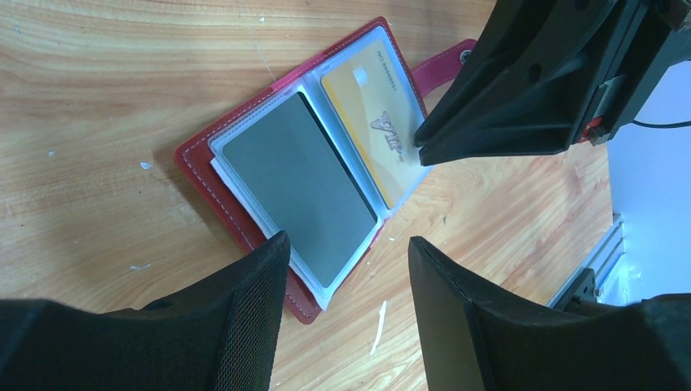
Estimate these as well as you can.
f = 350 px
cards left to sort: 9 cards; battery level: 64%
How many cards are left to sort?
There are 9 cards left to sort.
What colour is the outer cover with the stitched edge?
The outer cover is dark red.
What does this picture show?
A black robot gripper reaches over a wooden table where an open wallet-like holder displays two cards, with another black gripper touching one of them.
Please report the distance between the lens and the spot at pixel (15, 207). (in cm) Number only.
11.3
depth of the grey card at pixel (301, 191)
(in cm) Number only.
17.1
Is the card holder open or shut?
The card holder is lying open.
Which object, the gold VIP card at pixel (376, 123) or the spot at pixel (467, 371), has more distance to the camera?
gold VIP card at pixel (376, 123)
